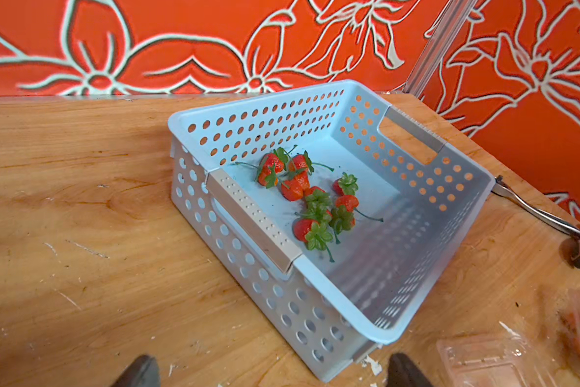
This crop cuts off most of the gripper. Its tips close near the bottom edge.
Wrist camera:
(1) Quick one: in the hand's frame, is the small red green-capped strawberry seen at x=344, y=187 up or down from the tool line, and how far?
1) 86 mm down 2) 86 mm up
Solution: 1
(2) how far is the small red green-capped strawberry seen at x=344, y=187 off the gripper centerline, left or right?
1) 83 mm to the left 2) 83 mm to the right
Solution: 2
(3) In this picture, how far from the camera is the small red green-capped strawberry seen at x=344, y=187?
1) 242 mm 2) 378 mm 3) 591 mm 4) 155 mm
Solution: 2
